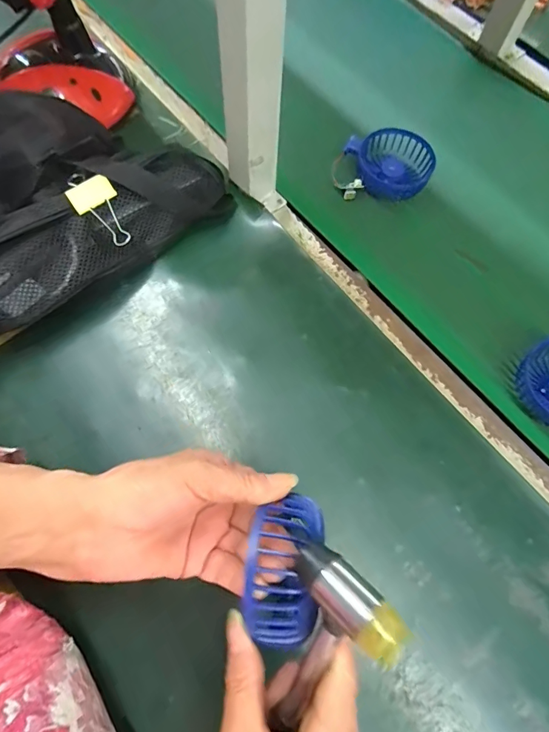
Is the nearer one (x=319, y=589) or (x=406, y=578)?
(x=319, y=589)

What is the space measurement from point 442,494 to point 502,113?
57.6cm

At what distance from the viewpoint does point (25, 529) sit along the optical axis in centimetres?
22.3

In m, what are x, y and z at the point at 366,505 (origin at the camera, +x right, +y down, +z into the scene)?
(0.080, 0.121, 0.348)

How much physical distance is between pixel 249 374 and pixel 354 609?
0.776ft

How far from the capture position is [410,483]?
35.1 cm

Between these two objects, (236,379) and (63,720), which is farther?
(236,379)

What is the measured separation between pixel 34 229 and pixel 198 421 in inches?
8.92

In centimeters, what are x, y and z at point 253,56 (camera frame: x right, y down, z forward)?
(-1.7, -24.8, 32.0)

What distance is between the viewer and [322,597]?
7.70 inches

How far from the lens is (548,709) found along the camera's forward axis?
0.30m

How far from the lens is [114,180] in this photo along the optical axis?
1.242 feet

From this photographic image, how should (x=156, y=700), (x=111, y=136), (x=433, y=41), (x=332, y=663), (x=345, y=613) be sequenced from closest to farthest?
(x=345, y=613) < (x=332, y=663) < (x=156, y=700) < (x=111, y=136) < (x=433, y=41)

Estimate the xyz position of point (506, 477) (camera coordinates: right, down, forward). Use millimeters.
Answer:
(209, 101, 360)

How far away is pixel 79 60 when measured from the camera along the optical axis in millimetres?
456

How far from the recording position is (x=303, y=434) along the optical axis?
0.37 meters

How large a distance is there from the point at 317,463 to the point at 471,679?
19.9 centimetres

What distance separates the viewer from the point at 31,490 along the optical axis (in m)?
0.23

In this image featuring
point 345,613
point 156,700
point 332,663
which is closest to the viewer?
point 345,613

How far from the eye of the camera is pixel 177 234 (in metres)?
0.43

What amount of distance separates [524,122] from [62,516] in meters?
0.74

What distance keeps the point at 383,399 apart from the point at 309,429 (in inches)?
2.96

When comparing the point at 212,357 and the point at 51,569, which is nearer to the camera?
the point at 51,569
